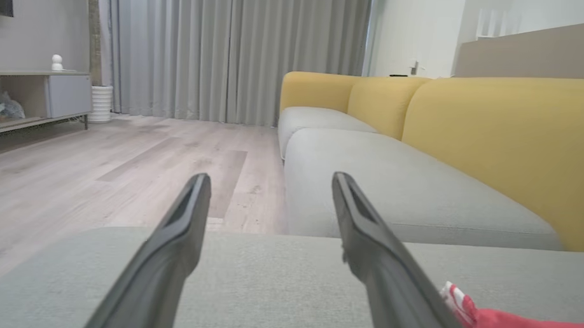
(1) Is the surface at x=12, y=201 more remote from the camera than the surface at x=245, y=46? (Y/N)
Solution: N
(2) Is the surface at x=283, y=30 more remote from the camera than the surface at x=433, y=245? (Y/N)
Solution: Y
(3) Is the surface at x=173, y=81 more remote from the camera than the surface at x=249, y=227? (Y/N)
Solution: Y
(4) What's the distance to the surface at x=285, y=55 from the camera position?
Solution: 3.57 m
